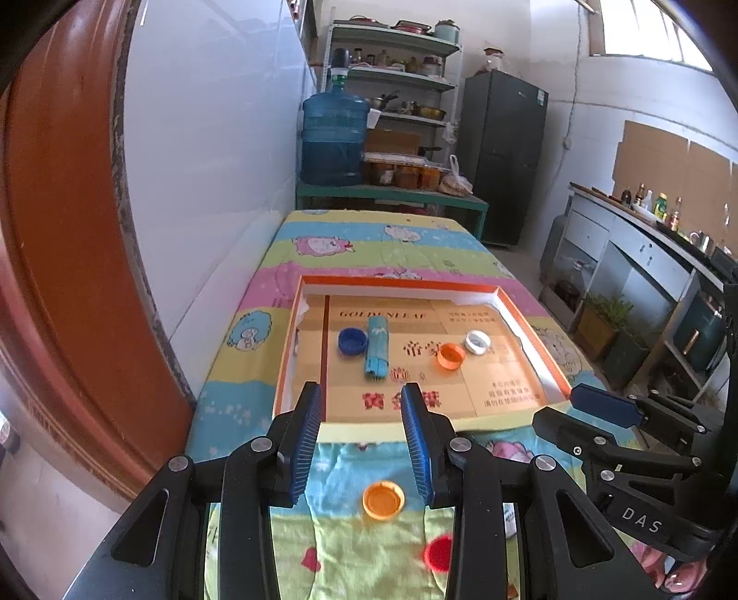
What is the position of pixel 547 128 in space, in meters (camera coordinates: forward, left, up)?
(1.666, -1.580, 1.619)

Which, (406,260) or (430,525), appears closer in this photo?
(430,525)

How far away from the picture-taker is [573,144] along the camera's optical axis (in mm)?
1477

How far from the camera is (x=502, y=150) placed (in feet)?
5.634

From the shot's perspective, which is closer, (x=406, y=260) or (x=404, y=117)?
(x=406, y=260)

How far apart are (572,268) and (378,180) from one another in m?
1.224

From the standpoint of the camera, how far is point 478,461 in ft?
0.226

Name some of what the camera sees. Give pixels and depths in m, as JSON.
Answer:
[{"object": "orange cap", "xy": [384, 500], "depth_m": 0.182}]

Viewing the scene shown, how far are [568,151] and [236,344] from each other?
100.84 inches

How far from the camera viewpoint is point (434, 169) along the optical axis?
1102 mm

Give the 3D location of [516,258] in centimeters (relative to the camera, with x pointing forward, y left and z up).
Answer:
(207.1, -124.8, 47.6)

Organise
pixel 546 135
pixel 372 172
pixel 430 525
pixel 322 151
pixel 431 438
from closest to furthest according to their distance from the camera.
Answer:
pixel 431 438 → pixel 430 525 → pixel 322 151 → pixel 372 172 → pixel 546 135

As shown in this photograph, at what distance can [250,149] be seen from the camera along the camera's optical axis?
1.215 ft

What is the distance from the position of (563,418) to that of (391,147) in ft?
4.074

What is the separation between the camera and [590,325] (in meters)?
1.116

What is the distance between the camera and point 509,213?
2.053 m

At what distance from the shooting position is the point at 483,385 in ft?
0.946

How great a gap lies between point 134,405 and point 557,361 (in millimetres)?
473
